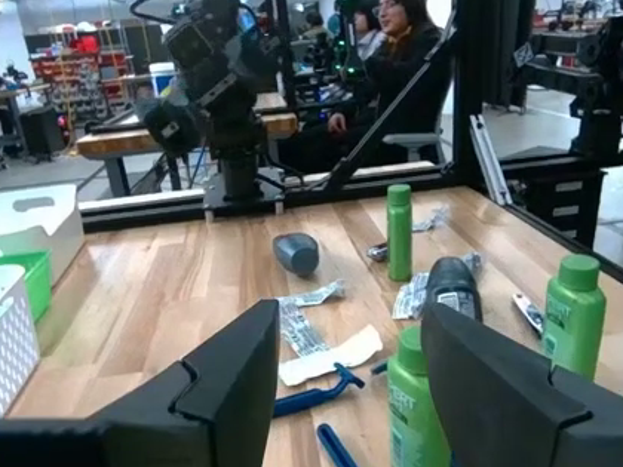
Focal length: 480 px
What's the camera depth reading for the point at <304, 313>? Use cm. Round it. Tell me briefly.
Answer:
Roughly 39 cm.
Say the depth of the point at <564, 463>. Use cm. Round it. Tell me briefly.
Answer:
Its depth is about 6 cm.
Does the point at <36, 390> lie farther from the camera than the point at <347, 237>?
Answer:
no
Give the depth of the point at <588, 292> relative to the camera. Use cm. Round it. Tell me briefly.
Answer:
Around 28 cm.
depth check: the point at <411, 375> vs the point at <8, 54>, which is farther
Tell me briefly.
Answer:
The farther one is the point at <8, 54>.
